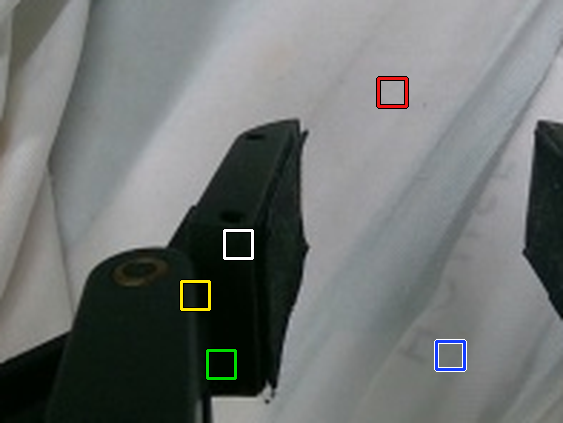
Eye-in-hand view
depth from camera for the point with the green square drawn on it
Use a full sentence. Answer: As far as I can tell, the point with the green square drawn on it is 8.7 cm from the camera.
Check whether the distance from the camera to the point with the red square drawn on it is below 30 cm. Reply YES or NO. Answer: YES.
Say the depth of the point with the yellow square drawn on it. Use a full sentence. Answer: The point with the yellow square drawn on it sits 7.4 cm from the camera.
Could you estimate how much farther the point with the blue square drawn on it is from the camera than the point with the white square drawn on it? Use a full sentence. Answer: The extra depth of the point with the blue square drawn on it over the point with the white square drawn on it is 4.6 cm.
